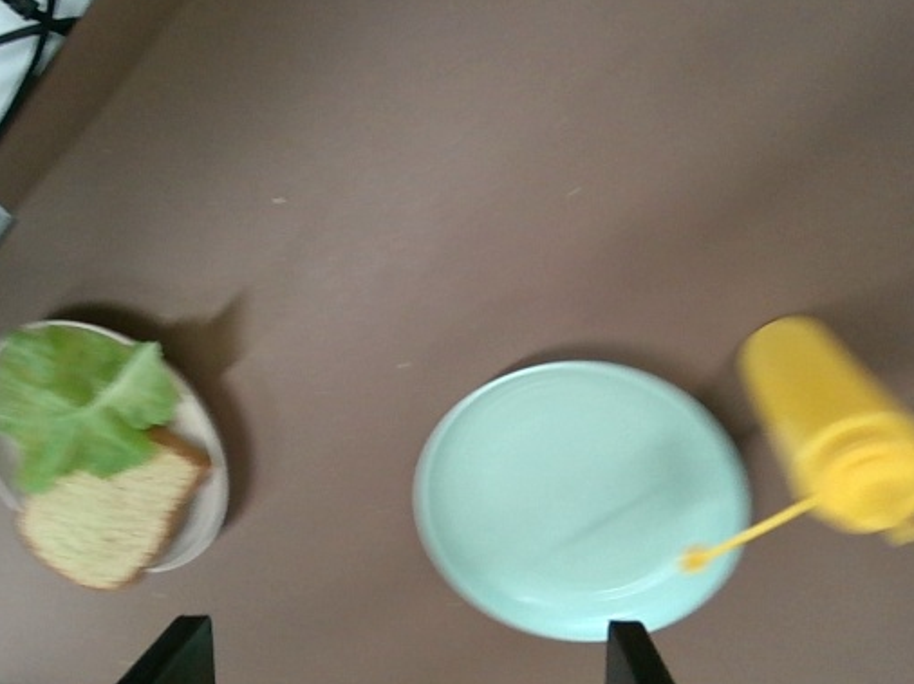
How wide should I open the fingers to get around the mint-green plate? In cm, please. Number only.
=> 20.2
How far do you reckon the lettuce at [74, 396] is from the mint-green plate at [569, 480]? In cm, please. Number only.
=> 32.3
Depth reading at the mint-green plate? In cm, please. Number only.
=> 44.3
